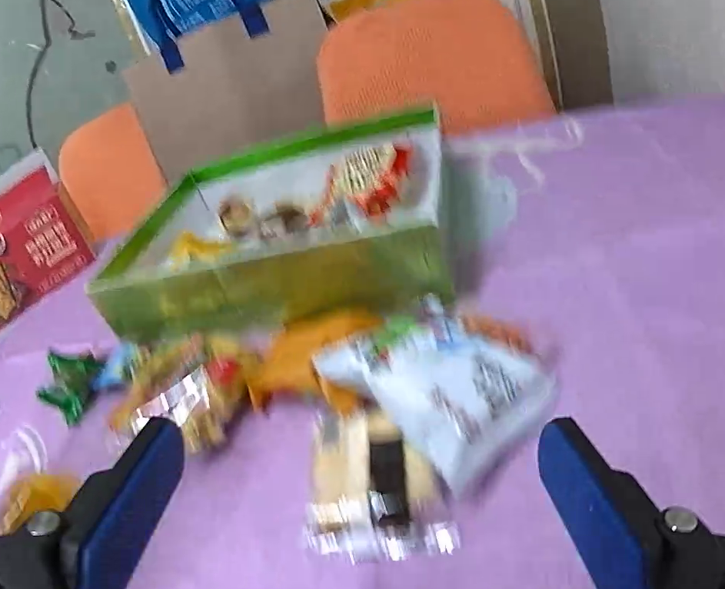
Operator: For this photo, is point (651, 158) or point (213, 419) closer to the camera? Answer in a sentence.
Robot: That's point (213, 419).
Operator: Along the viewing direction, how far away is point (674, 229), in cm? A rough figure will do. Tell me briefly.
Robot: 27 cm, roughly.
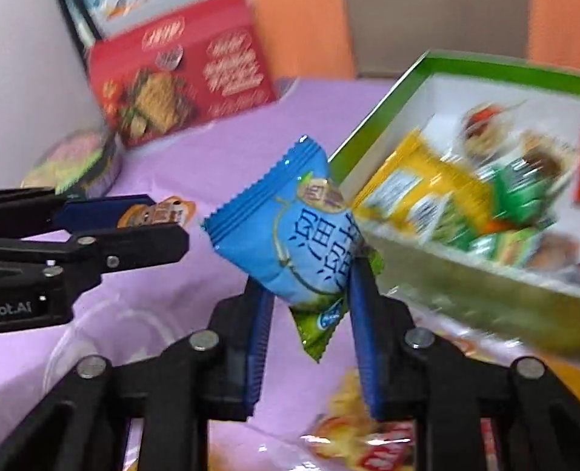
Operator: For this photo, is point (197, 182) or point (278, 197) closer to the camera? Answer in a sentence.
Robot: That's point (278, 197).
Operator: Along the viewing direction, how far away is point (400, 251), in cm? A rough figure will do. Tell me briefly.
Robot: 18 cm, roughly.
